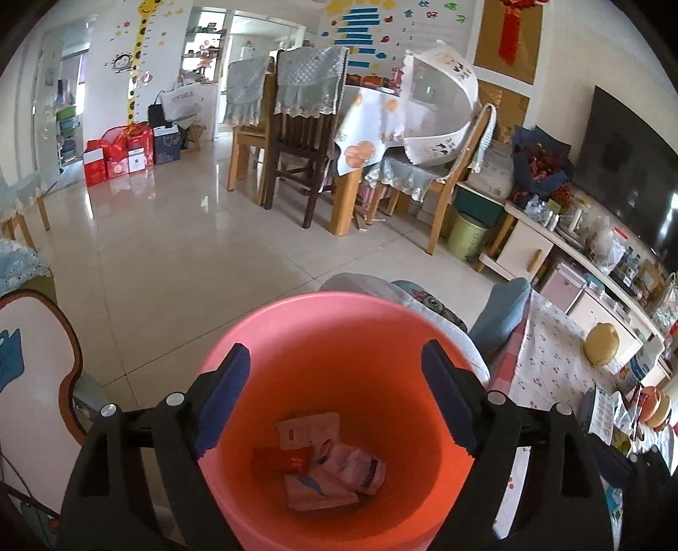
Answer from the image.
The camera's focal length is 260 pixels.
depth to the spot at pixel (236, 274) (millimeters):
992
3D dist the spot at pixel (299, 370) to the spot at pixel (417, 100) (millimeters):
1354
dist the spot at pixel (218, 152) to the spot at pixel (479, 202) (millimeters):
2634
